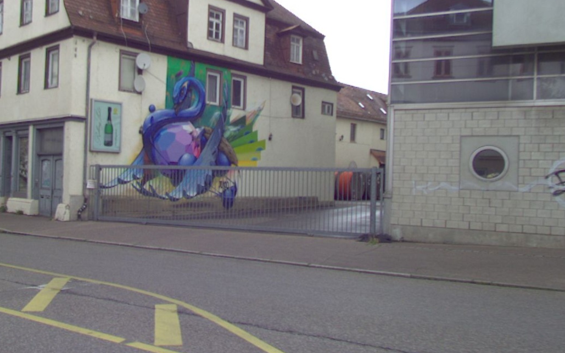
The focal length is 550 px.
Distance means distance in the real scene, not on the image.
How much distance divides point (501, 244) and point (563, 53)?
486 cm

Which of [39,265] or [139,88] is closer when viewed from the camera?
[39,265]

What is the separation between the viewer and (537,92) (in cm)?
1496

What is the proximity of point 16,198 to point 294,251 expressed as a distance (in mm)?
13097

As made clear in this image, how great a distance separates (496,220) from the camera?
15.2 m

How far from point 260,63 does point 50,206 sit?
11761 millimetres

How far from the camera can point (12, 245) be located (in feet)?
43.2

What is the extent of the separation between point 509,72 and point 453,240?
4414mm

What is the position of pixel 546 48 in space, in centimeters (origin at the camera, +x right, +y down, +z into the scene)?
(646, -310, 1492)

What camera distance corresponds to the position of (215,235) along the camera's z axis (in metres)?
16.6

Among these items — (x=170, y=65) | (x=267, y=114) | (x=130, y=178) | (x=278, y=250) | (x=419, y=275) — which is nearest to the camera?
(x=419, y=275)

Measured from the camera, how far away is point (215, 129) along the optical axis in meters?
23.8

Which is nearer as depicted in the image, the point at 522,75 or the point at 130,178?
the point at 522,75

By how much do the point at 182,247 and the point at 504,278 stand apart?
723 centimetres

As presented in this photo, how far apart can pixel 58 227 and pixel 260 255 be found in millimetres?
8786

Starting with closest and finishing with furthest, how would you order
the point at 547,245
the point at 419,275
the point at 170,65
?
the point at 419,275 → the point at 547,245 → the point at 170,65

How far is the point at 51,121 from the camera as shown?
19.2 m

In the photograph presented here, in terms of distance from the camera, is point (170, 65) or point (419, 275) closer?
point (419, 275)

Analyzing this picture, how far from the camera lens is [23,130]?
20704 millimetres

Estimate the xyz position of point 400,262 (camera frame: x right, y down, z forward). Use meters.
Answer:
(2.42, 1.75, 12.13)

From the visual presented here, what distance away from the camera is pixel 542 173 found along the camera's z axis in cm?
1490

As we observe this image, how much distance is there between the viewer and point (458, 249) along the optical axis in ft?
47.4

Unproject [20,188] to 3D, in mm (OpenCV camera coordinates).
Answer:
(-10720, 483, 21130)
